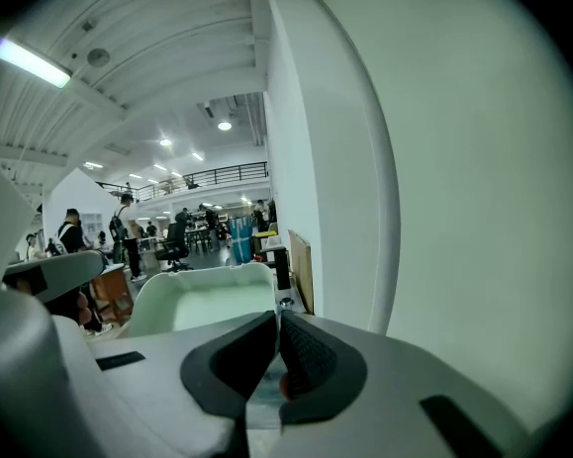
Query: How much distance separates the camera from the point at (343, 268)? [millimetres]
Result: I'd estimate 349 mm.
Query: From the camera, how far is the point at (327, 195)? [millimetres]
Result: Approximately 329 mm.
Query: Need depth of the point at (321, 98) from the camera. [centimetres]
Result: Approximately 31.0 cm.
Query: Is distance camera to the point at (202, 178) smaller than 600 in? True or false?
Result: True
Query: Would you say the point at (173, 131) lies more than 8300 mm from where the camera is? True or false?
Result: False
